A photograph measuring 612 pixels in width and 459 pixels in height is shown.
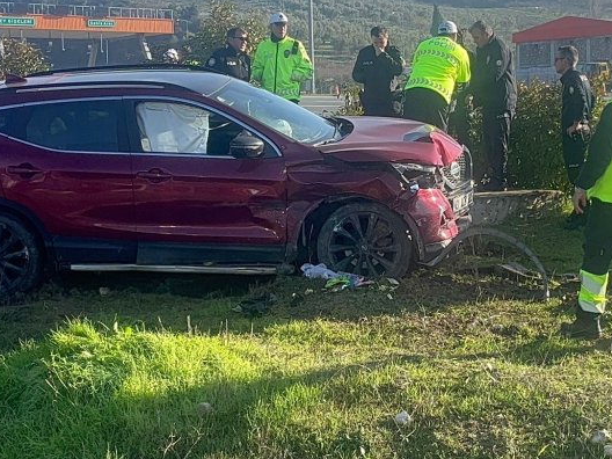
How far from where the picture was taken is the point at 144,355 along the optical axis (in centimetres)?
579

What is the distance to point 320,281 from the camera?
7338 millimetres

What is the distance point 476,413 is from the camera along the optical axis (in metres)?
4.70

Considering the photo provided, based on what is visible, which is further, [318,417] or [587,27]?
[587,27]

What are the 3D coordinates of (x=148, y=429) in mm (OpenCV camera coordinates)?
(-763, 973, 4967)

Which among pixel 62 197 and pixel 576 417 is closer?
pixel 576 417

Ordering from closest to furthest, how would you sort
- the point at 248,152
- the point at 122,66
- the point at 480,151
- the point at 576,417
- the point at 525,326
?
the point at 576,417, the point at 525,326, the point at 248,152, the point at 122,66, the point at 480,151

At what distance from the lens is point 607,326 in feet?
20.6

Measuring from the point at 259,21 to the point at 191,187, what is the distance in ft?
46.4

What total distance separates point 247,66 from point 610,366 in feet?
22.0

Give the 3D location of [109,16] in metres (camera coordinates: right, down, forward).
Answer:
(-11.65, -12.63, 60.18)

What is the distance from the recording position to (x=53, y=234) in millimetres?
7846

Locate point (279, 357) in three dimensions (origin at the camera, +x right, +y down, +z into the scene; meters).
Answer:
(-0.15, 0.74, 5.85)

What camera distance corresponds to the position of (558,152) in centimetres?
1051

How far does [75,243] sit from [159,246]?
658mm

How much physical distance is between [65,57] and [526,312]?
6375 cm

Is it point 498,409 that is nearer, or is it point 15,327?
point 498,409

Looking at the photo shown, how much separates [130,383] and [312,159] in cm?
270

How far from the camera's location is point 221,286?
26.7 feet

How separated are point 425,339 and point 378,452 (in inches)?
69.7

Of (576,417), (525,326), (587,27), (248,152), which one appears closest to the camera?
(576,417)

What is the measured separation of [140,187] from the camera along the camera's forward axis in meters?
7.72

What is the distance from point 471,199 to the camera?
8.36 m
